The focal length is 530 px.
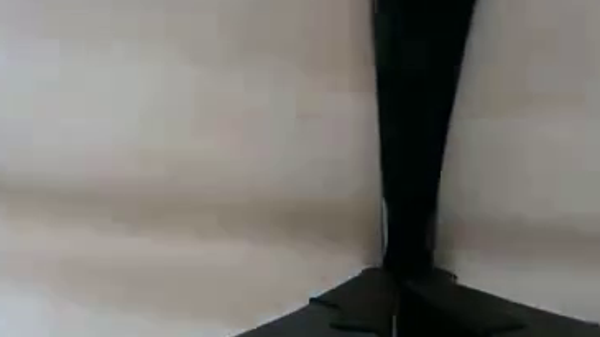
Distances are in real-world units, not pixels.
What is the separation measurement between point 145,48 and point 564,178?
84 millimetres

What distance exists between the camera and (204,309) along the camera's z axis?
0.126 m

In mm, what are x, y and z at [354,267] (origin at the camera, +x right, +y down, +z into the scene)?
(12, 22, 115)

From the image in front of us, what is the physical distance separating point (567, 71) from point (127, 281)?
10.4 cm

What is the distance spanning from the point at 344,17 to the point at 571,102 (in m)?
0.044

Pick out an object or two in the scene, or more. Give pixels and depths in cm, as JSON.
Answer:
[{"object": "thin dark utensil", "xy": [423, 73], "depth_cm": 9.8}]

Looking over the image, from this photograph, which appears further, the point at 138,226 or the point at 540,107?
the point at 138,226

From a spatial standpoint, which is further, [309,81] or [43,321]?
[43,321]

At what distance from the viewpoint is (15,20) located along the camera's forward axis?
0.350 ft

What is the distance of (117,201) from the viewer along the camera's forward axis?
0.118 metres

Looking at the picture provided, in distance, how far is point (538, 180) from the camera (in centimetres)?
10.1

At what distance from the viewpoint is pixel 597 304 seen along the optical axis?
10.9 centimetres

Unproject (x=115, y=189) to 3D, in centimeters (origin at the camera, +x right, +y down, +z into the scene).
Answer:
(-3.9, 0.5, 11.7)

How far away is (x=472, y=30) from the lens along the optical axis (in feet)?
0.308

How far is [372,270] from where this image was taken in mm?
107

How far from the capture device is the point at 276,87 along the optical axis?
0.339ft
